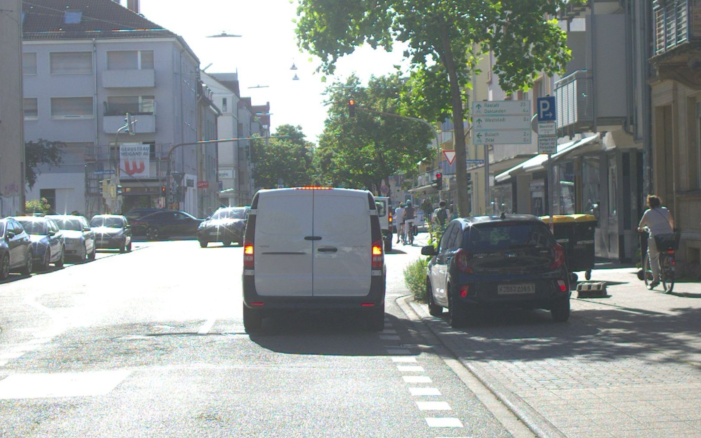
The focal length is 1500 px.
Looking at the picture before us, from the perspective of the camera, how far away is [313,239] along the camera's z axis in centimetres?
1879

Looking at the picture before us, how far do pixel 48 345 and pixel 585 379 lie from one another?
7.57m

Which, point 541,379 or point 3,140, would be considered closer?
point 541,379

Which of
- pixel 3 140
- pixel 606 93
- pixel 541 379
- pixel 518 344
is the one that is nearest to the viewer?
pixel 541 379

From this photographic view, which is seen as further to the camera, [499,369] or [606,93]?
[606,93]

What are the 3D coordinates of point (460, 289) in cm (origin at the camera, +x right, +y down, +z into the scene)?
(150, 96, 2056)

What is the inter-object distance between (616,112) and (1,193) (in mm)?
27749

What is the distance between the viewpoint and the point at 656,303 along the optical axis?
76.6 ft

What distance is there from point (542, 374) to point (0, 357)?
6448 millimetres

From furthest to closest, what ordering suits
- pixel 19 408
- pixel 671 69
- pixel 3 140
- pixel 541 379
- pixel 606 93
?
pixel 3 140 > pixel 606 93 > pixel 671 69 > pixel 541 379 > pixel 19 408

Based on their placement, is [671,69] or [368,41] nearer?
[368,41]

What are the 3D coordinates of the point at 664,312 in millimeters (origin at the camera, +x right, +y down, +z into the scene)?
(4473, 1323, 21436)

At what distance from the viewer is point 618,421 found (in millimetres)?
10993

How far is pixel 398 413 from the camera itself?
468 inches

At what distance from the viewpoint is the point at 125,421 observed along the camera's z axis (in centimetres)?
1125

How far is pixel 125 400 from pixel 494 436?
352cm

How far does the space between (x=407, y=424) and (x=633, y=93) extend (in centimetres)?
2395

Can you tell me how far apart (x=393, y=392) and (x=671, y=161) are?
65.0 feet

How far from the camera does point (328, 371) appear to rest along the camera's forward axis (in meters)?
14.9

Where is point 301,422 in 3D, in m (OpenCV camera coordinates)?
(-0.36, 1.49, 11.07)

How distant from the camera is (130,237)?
5801 cm

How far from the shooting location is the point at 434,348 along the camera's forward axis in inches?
709

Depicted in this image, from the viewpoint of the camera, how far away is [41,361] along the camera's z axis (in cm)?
1637
